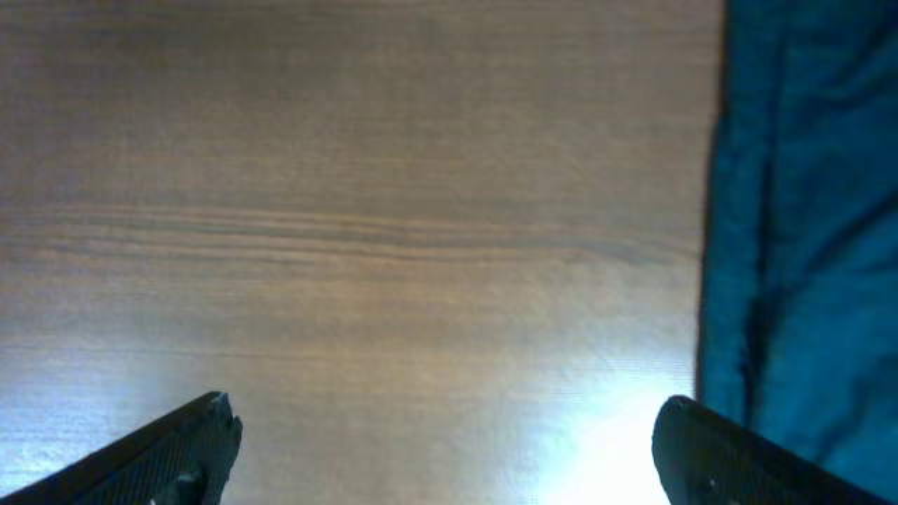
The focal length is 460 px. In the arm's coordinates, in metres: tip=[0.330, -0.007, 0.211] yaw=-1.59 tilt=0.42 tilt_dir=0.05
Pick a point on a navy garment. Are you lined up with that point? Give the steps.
Navy garment: pixel (800, 296)
Spot straight below the gripper: (456, 300)
Gap right in the image ≈ 0.219 m
Gap up in the image ≈ 0.007 m
Image right, in the arm's axes = (cos(yaw), sin(yaw)) = (cos(-1.59), sin(-1.59)) = (-0.019, -1.000)
Image up, in the arm's axes = (-sin(yaw), cos(yaw)) = (1.000, -0.019)
Move = gap right × image right + gap up × image up = 0.219 × (-0.019, -1.000) + 0.007 × (1.000, -0.019) = (0.003, -0.219) m
Target = tip + move = (0.330, -0.007) + (0.003, -0.219) = (0.333, -0.226) m
Length of the move = √(0.003² + (-0.219)²) = 0.219 m
Lined up (within 0.02 m)? 0.219 ≥ 0.02, so no
